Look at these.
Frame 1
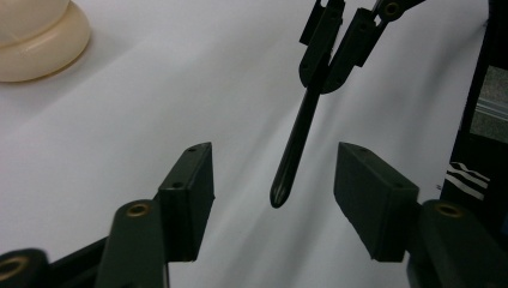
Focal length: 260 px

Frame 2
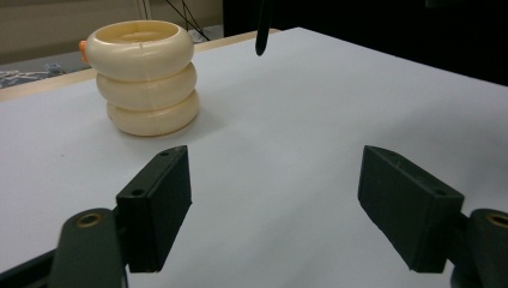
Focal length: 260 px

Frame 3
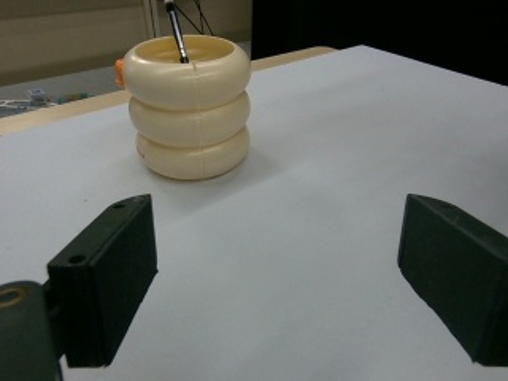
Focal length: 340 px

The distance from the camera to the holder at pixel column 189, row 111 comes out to 25.5 cm.
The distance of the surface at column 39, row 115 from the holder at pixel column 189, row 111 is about 30.0 cm.
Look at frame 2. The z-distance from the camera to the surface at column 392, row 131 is 31.4 cm.
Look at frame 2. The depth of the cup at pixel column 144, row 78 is 23.8 cm.
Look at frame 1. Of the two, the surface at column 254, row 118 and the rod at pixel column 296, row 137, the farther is the surface at column 254, row 118.
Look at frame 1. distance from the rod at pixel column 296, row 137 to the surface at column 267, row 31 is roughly 17.4 cm
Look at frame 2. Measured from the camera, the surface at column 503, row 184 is 25.2 cm away.
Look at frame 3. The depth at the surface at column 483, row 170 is 32.4 cm.
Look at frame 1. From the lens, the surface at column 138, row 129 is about 19.0 cm away.
